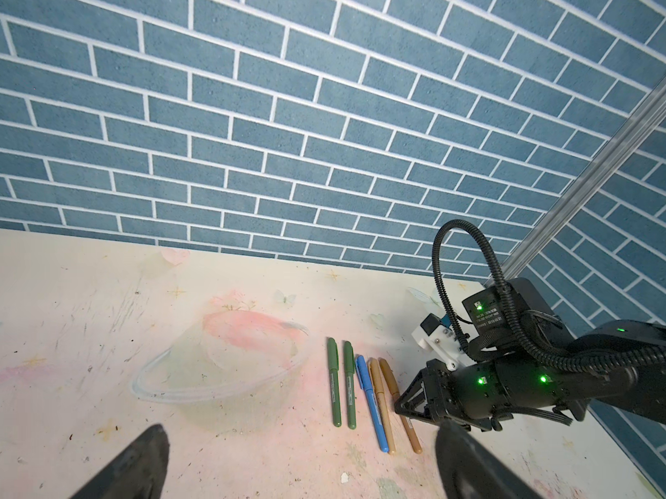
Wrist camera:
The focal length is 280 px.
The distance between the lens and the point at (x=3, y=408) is 10.1in.
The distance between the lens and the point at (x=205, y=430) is 12.5in.
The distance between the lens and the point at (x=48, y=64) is 13.8in.
